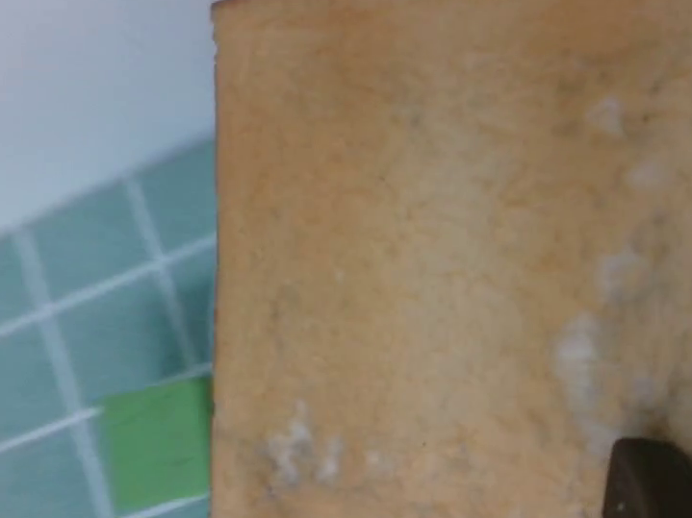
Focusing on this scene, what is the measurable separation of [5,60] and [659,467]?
7.83 inches

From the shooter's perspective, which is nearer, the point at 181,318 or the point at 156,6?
the point at 156,6

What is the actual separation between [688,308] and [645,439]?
0.062 ft

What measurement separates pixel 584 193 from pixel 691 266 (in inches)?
0.61

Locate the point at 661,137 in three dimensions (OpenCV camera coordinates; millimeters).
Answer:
(37, -14, 102)

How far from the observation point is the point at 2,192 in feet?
1.01

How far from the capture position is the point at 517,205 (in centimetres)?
11.2

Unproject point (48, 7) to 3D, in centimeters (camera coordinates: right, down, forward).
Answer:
(-7.2, -6.1, 21.8)

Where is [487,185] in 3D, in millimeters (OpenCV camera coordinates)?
(19, -10, 114)

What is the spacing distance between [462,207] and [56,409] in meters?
0.23

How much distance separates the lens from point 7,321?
1.034 ft

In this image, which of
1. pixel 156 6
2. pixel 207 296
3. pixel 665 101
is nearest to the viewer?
pixel 665 101

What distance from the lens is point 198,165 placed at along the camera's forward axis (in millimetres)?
291

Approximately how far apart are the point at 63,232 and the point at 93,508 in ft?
0.32

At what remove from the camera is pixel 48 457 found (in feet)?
1.01

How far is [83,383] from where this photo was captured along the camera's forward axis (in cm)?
30.4

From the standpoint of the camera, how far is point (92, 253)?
30.4 cm

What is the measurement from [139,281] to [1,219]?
0.193ft

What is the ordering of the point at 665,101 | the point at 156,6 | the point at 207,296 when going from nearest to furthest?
the point at 665,101
the point at 156,6
the point at 207,296

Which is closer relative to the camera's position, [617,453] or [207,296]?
[617,453]

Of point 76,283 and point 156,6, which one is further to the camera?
point 76,283

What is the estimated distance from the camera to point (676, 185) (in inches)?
4.00

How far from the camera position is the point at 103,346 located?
0.30 meters
